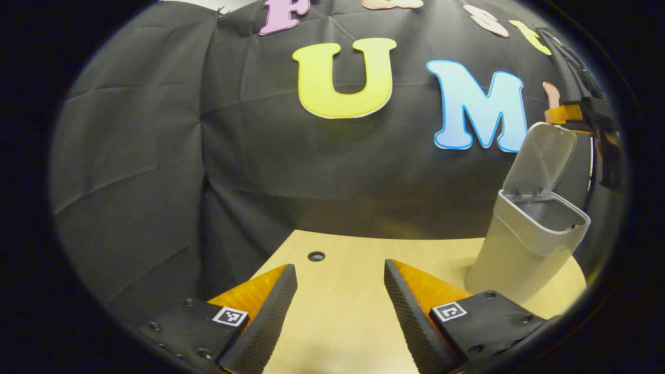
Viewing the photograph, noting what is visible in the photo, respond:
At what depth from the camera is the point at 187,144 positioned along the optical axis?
70.4 centimetres

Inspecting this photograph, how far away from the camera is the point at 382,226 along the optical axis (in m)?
0.68

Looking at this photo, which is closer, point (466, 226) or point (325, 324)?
point (325, 324)

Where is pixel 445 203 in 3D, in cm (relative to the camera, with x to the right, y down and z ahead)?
(39.3, 6.8, 59.3)

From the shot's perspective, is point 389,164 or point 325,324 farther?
point 389,164

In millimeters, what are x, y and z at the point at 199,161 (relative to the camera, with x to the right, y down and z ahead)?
(-667, -142, 798)

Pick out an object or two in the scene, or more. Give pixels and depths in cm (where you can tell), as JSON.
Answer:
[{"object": "pale grey desktop bin", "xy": [517, 255]}, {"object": "light wooden table", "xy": [342, 272], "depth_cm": 54.2}]

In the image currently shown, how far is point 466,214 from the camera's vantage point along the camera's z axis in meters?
0.58

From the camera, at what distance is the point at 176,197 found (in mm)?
660

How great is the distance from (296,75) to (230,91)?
338mm

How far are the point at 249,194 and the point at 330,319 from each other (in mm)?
649

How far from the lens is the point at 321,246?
27.06 inches

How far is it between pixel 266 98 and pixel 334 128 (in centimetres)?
31.4

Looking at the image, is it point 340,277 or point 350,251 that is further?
point 350,251

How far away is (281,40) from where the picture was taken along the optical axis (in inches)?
22.40

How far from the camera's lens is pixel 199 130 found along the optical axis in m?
0.77

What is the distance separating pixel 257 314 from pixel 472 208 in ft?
2.42

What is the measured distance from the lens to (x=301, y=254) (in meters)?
0.64
